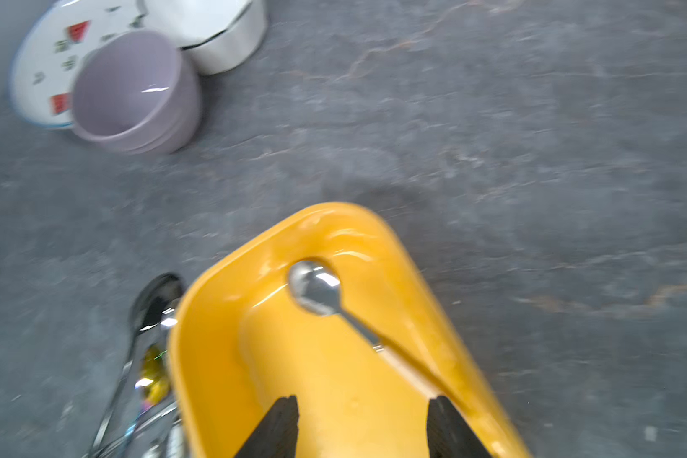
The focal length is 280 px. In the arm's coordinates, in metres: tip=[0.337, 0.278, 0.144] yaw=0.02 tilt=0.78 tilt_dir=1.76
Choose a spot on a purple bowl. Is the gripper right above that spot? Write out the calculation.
Purple bowl: pixel (136, 86)
Where the gripper would land: (390, 373)
Offset right in the picture ≈ -0.258 m
Offset up in the picture ≈ 0.257 m
Picture right, in the arm's axes = (cos(yaw), sin(yaw)) = (cos(0.02), sin(0.02)) = (1.000, 0.020)
Picture up, in the arm's axes = (-sin(yaw), cos(yaw)) = (-0.020, 1.000)
Move = offset right × picture right + offset up × picture up = -0.258 × (1.000, 0.020) + 0.257 × (-0.020, 1.000) = (-0.263, 0.252) m
New position = tip + move = (0.337, 0.278) + (-0.263, 0.252) = (0.074, 0.530) m
Length of the move = √((-0.263)² + 0.252²) = 0.364 m
Lined up (within 0.02 m)? 0.364 ≥ 0.02, so no
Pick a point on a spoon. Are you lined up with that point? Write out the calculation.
Spoon: pixel (315, 285)
Where the gripper would land: (390, 373)
Offset right in the picture ≈ -0.060 m
Offset up in the picture ≈ 0.062 m
Picture right, in the arm's axes = (cos(yaw), sin(yaw)) = (cos(0.02), sin(0.02)) = (1.000, 0.020)
Picture up, in the arm's axes = (-sin(yaw), cos(yaw)) = (-0.020, 1.000)
Move = offset right × picture right + offset up × picture up = -0.060 × (1.000, 0.020) + 0.062 × (-0.020, 1.000) = (-0.061, 0.061) m
New position = tip + move = (0.337, 0.278) + (-0.061, 0.061) = (0.276, 0.339) m
Length of the move = √((-0.061)² + 0.061²) = 0.086 m
Lined up (within 0.02 m)? 0.086 ≥ 0.02, so no
